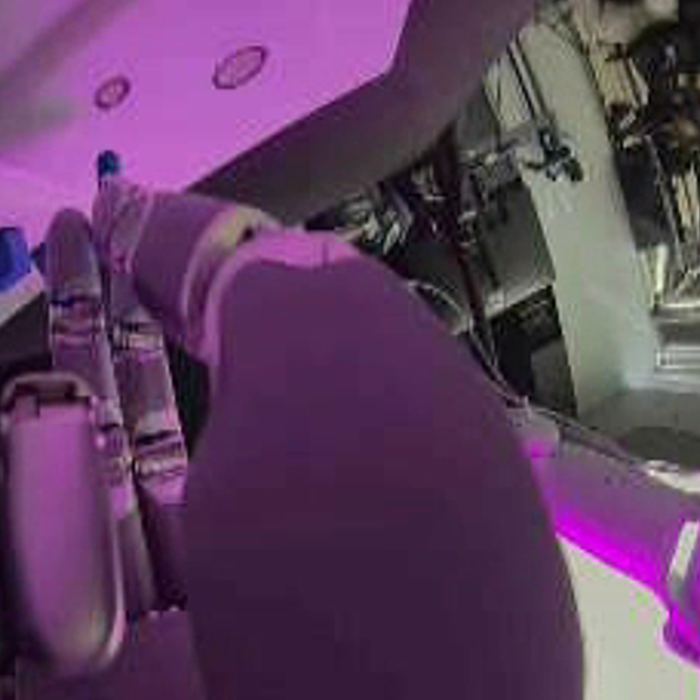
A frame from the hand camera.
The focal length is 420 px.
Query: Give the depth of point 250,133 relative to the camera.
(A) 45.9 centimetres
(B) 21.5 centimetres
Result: B
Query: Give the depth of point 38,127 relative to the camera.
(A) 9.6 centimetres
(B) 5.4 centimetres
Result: A
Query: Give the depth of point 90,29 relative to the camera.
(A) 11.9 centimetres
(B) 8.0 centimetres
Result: B
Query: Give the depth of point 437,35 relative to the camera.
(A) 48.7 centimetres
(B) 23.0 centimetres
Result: B
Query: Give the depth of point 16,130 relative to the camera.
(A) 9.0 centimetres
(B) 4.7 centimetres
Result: A
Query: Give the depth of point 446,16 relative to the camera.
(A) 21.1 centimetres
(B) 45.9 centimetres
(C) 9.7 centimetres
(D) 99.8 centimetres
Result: A
